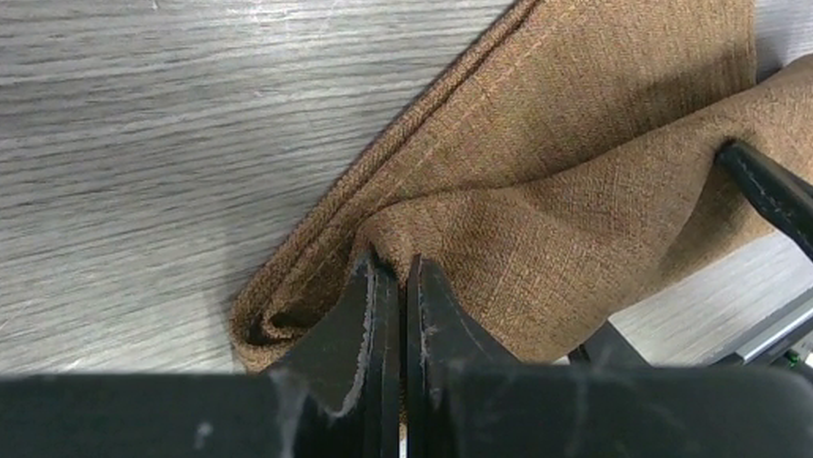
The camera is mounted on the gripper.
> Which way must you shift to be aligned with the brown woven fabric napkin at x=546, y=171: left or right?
Right!
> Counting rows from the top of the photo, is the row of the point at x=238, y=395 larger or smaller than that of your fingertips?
The row number is larger for the point at x=238, y=395.
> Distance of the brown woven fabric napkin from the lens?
0.188 m or so.
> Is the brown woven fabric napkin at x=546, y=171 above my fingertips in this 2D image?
Yes.
